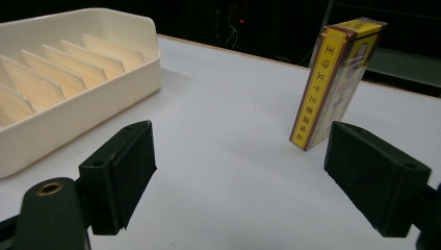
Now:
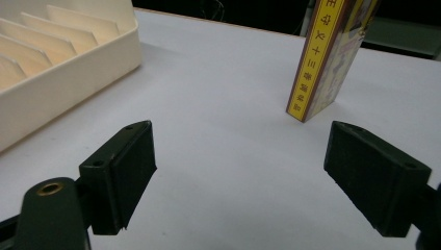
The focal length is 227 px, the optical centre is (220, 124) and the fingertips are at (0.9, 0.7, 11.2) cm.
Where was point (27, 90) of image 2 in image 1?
[65, 109]
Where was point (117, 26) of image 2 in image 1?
[142, 55]
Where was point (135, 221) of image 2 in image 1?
[146, 232]
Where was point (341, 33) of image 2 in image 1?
[339, 75]
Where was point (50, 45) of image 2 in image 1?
[86, 71]
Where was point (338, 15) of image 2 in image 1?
[336, 61]
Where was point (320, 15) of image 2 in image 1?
[320, 59]
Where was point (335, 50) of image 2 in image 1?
[333, 89]
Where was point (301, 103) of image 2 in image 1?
[303, 133]
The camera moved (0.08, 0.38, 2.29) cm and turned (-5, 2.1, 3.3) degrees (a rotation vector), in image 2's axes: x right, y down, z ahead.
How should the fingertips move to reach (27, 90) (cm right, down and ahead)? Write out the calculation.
Same point in image 1: (65, 109)
Lens distortion: small
Without the rotation = (65, 109) rotated by (5, -2.1, -3.3) degrees = (50, 98)
Disparity in x = 50 - 27 = 23 px
Pixels from centre = 50 - 220 = -170 px
Depth = (focal length * move right - pixels from centre * move ahead) / disparity = (227 * 0.08 - (-170) * 2.29) / 23 = (18.16 - (-389.3)) / 23 = 407.46 / 23 = 17.7 cm
Right of the camera: about -15.2 cm
Down from the camera: about -2.7 cm
Offset = (right, down, depth) - fingertips = (-15.2, -2.7, 17.7) - (0.9, 0.7, 11.2) = (-16.1, -3.4, 6.5) cm
Would the fingertips close on that exact spot? no
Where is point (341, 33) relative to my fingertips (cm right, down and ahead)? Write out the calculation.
Same point in image 1: (339, 75)
Lens distortion: small
Without the rotation = (339, 75) rotated by (5, -2.1, -3.3) degrees = (328, 48)
Disparity in y = 48 - 33 = 15 px
Pixels from centre = 48 - 124 = -76 px
Depth = (focal length * move down - pixels from centre * move ahead) / disparity = (227 * 0.38 - (-76) * 2.29) / 15 = (86.26 - (-174.04)) / 15 = 260.3 / 15 = 17.4 cm
Right of the camera: about 9.5 cm
Down from the camera: about -7.0 cm
Offset = (right, down, depth) - fingertips = (9.5, -7.0, 17.4) - (0.9, 0.7, 11.2) = (8.6, -7.7, 6.2) cm
Would the fingertips close on that exact spot? no
